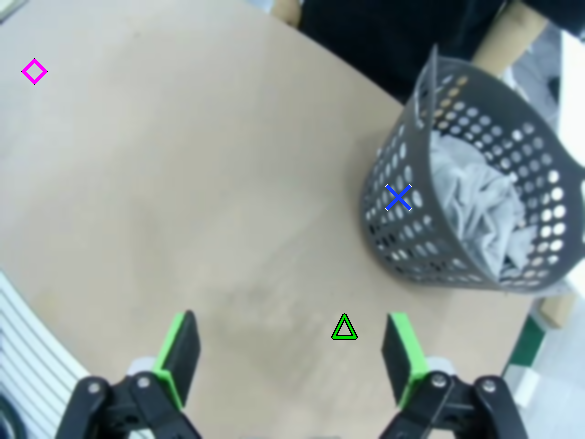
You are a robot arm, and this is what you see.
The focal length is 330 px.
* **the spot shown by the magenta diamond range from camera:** 39.8 cm.
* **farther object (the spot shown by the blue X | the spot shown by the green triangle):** The spot shown by the green triangle.
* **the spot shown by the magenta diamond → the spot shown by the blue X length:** 60.5 cm.
